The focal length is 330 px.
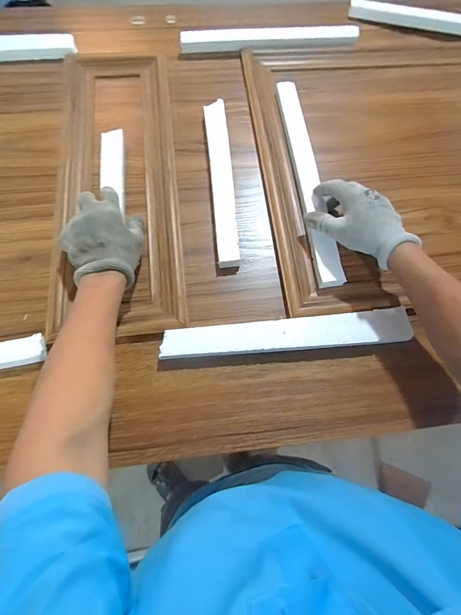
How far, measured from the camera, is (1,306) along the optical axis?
0.45 m

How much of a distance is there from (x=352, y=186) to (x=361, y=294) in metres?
0.14

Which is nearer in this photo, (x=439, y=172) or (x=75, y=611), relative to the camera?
(x=75, y=611)

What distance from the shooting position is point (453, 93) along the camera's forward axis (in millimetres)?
617

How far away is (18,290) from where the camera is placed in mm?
456

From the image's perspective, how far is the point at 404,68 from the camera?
0.62 m

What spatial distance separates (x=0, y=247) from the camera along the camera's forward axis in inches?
18.54

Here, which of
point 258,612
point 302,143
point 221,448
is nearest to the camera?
point 258,612

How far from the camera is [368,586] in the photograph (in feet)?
0.72

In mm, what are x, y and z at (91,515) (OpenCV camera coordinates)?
(-101, 151, 240)

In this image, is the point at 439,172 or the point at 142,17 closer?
the point at 439,172

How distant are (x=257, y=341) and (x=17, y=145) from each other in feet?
1.64

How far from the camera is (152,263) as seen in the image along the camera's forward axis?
47.3 cm

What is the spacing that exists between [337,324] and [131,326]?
10.55 inches

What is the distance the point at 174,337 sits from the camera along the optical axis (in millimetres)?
421

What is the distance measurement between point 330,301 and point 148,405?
274 mm

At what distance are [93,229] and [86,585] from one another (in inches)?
13.60

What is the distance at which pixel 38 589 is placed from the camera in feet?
0.63

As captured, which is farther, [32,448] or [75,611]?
[32,448]

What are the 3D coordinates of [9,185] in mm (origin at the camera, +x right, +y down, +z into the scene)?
(-341, -187, 520)

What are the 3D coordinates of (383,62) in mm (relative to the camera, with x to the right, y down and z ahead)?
(280, -446, 619)

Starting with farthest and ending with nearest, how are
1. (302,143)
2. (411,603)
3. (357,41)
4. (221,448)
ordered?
(357,41) → (302,143) → (221,448) → (411,603)

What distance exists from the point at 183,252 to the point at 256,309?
133 millimetres
